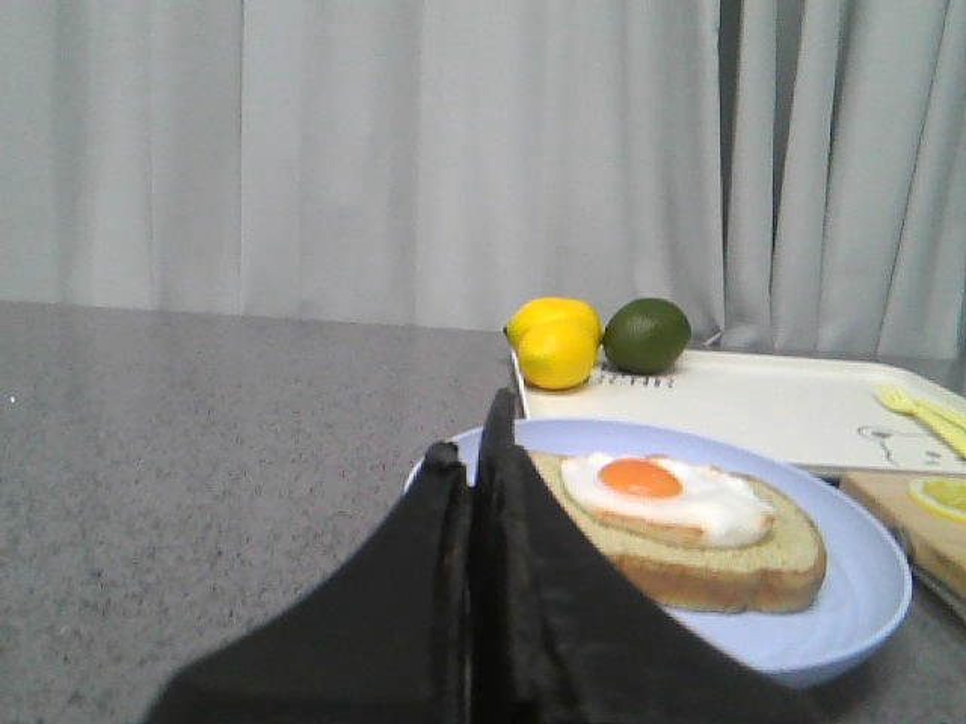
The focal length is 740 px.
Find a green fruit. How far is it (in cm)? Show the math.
Pixel: (649, 332)
Opposite edges: (620, 368), (672, 302)
Size in the image = √((672 − 620)² + (368 − 302)²) = 84 px
True size ≈ 7.7 cm
Depth = focal length × true size / size in the image = 740 × 7.7 / 84 = 67.8 cm
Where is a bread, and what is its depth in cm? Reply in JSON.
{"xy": [776, 573], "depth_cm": 31.9}
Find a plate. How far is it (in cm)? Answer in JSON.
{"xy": [864, 554], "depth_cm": 34.6}
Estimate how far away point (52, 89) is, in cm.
72.6
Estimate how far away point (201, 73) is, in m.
0.73
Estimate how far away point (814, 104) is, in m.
0.76
